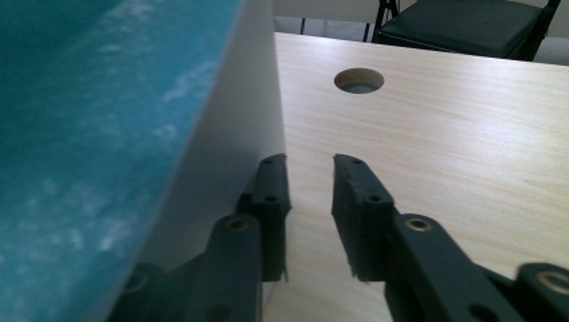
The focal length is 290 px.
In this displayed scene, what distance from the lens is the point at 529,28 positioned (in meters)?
0.83

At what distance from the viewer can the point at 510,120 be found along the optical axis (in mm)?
229

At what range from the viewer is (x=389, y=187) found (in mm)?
197

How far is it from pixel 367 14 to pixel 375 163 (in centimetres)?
134.7

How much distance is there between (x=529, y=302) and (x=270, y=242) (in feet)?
0.18

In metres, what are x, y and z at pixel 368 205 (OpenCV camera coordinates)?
(0.022, 0.012, 0.075)

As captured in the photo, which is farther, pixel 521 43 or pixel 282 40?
pixel 521 43

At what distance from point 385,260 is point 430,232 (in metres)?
0.02

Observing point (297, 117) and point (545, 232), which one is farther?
point (297, 117)

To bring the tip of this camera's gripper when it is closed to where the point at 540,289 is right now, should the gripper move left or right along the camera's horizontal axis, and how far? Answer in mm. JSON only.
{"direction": "right", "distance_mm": 38}

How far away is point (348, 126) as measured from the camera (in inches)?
9.63

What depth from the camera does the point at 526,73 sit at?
27.0 centimetres

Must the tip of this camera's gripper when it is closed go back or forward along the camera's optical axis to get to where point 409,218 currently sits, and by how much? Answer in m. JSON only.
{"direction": "back", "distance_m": 0.040}

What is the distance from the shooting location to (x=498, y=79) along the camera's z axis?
267 mm

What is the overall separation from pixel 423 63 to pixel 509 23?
0.81m

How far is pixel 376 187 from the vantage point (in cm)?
8.2

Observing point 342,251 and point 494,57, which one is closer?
point 342,251

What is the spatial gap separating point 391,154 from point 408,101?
0.07m

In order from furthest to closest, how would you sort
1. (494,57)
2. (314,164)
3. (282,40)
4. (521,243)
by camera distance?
(494,57) → (282,40) → (314,164) → (521,243)

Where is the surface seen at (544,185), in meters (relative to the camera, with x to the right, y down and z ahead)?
(0.165, 0.016, 0.184)

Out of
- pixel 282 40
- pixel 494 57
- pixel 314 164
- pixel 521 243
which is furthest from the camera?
pixel 494 57

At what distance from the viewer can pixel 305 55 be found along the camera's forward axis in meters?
0.34

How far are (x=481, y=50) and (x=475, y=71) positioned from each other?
64.5cm

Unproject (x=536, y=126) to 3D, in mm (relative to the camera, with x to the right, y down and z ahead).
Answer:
(192, -26, 221)

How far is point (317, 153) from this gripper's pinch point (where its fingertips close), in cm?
11.6

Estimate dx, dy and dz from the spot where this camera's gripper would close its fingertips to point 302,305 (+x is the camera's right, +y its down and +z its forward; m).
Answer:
(0.001, 0.069, 0.039)

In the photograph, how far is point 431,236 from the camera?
65 mm
